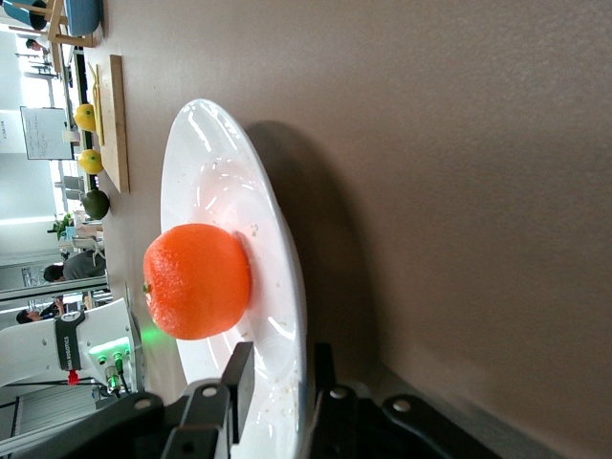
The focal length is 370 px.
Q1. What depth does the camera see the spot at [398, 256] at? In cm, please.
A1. The depth is 13.6cm.

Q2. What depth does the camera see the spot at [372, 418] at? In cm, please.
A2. The depth is 11.3cm.

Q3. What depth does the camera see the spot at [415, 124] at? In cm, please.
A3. The depth is 12.3cm.

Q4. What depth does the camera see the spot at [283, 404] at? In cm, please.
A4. The depth is 20.2cm.

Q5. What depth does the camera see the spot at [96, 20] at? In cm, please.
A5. The depth is 74.8cm.

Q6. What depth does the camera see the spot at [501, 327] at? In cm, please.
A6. The depth is 10.5cm.

